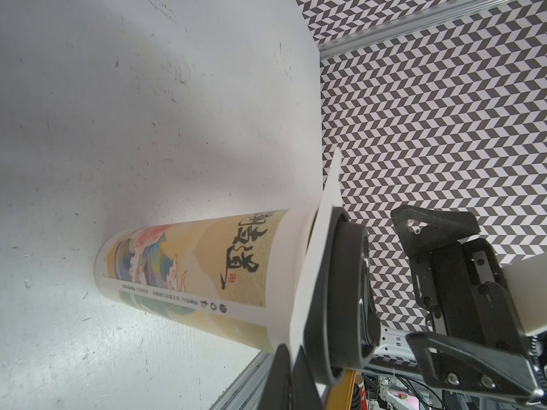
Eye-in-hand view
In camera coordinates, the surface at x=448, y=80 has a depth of 66.6 centimeters.
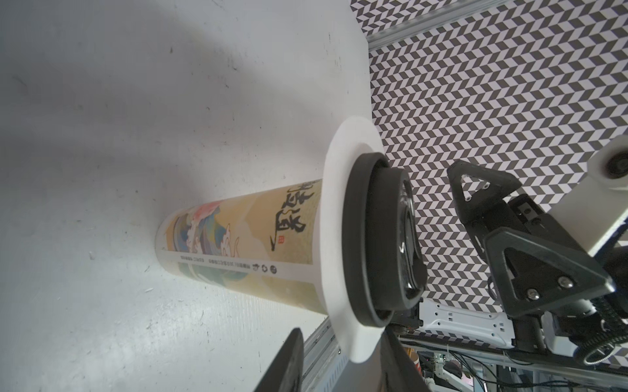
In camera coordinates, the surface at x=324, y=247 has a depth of 8.2 centimeters.
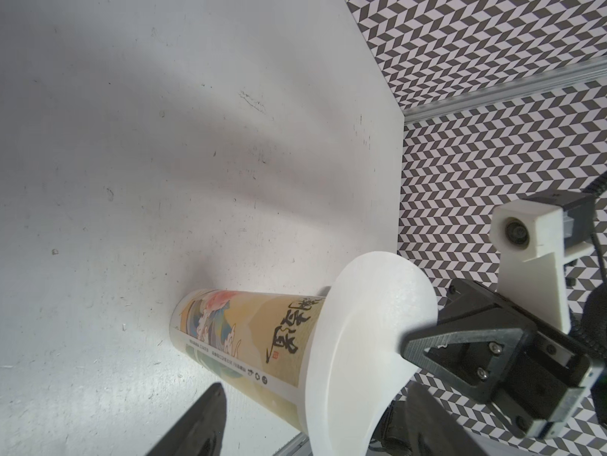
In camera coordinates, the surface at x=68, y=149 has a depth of 18.0 centimeters.
